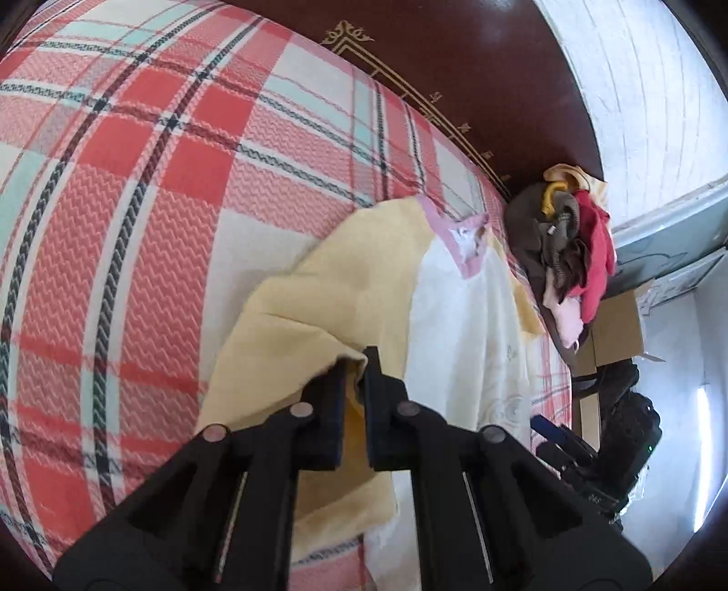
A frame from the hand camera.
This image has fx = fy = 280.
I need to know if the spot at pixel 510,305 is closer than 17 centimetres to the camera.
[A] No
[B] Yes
[A]
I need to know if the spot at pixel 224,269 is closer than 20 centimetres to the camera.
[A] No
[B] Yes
[B]
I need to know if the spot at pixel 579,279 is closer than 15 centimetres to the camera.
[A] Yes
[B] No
[B]
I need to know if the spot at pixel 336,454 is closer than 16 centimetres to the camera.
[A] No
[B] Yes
[B]
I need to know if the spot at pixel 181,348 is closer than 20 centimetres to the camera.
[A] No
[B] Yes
[B]
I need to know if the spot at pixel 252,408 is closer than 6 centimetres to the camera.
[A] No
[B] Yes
[A]
